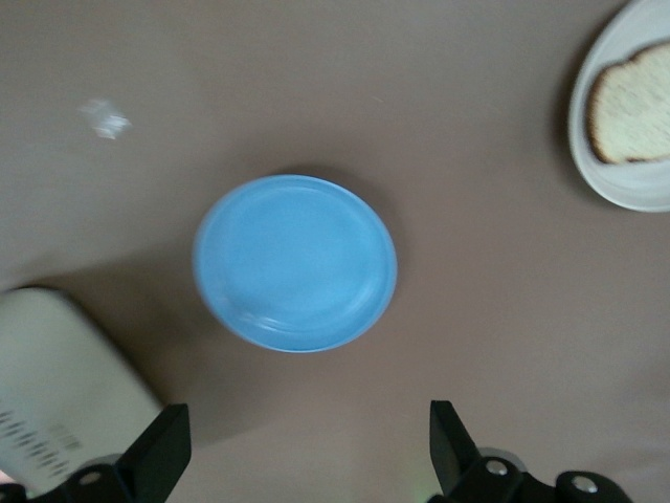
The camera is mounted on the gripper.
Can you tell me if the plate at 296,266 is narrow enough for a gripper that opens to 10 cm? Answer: Nope
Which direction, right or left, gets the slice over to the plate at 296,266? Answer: left
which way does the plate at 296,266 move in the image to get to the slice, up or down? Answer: up
